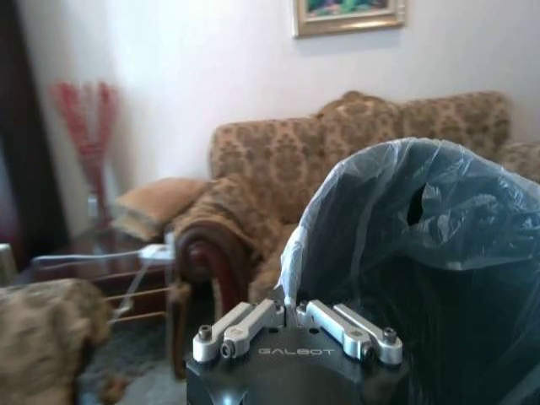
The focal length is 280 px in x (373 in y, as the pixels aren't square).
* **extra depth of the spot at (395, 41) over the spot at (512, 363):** 184 centimeters.
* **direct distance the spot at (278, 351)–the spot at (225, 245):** 112 centimeters.
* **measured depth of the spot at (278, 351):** 13 centimeters.
